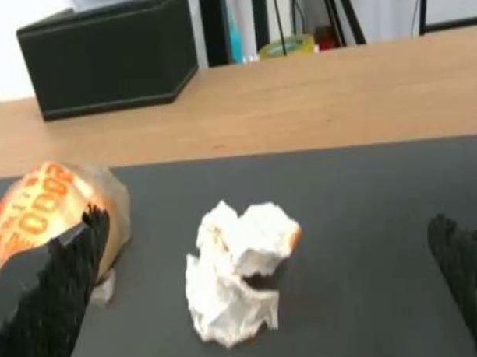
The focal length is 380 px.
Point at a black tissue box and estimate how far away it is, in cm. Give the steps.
Location: (121, 55)
Endpoints: (30, 78), (193, 38)
Apparent size = √((193 − 30)² + (78 − 38)²) = 168 px
True size ≈ 23.1 cm
Distance from the camera = focal length × true size ÷ apparent size = 380 × 23.1 ÷ 168 = 52.2 cm
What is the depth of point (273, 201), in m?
0.261
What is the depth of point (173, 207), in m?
0.277
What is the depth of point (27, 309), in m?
0.081
